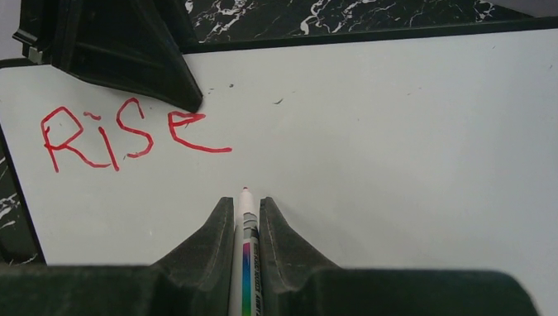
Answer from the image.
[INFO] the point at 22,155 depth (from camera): 25.9 centimetres
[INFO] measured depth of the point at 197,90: 21.9 centimetres
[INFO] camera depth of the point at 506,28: 19.3 centimetres
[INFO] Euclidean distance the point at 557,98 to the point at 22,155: 35.0 centimetres
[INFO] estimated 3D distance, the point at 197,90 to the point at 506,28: 17.2 centimetres
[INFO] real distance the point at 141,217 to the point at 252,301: 18.9 centimetres
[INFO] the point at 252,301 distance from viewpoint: 9.5 centimetres
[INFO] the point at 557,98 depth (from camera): 19.9 centimetres
